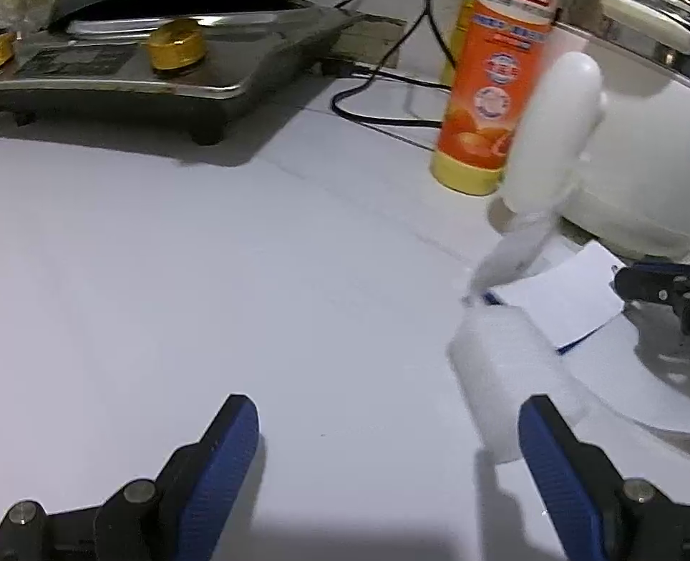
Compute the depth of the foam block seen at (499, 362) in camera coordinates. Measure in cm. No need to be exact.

15 centimeters

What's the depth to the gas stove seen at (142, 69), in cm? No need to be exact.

25 centimeters

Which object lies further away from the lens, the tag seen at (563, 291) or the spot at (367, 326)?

the tag seen at (563, 291)

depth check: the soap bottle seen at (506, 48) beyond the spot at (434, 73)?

no

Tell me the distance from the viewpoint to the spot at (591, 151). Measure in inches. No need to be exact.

9 inches

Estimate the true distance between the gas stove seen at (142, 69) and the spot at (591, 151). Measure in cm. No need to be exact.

30 centimeters

